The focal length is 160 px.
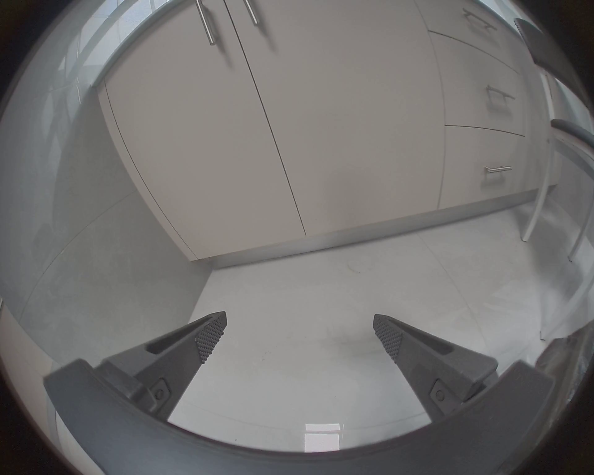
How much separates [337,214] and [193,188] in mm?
357

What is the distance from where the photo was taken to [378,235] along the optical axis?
486mm

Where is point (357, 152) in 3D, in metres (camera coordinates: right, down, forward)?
(0.123, -0.171, 0.288)

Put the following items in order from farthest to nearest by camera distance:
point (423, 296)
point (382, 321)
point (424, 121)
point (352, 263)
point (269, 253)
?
1. point (269, 253)
2. point (352, 263)
3. point (423, 296)
4. point (424, 121)
5. point (382, 321)

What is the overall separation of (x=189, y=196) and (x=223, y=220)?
0.107 m

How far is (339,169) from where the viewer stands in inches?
12.27

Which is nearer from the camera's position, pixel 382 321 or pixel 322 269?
pixel 382 321

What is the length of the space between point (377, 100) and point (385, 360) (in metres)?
0.490

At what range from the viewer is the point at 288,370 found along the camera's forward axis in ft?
0.892

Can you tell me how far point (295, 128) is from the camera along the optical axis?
266mm

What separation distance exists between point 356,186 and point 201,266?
0.579 meters

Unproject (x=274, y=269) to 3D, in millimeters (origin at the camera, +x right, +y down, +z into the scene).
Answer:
(-74, 105, 521)

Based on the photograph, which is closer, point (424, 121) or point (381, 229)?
point (424, 121)

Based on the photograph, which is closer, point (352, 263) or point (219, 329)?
point (219, 329)

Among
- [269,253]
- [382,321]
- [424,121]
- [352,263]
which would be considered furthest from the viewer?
[269,253]

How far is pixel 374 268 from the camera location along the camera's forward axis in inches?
16.20

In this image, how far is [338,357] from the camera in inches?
10.57

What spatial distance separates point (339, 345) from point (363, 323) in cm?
7.1

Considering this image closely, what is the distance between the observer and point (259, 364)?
293 mm

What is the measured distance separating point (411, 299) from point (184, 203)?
60.8cm

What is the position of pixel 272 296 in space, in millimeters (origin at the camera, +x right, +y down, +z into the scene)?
(-70, 166, 438)

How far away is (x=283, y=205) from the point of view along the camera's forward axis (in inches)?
14.46

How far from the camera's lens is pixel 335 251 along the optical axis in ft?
1.655
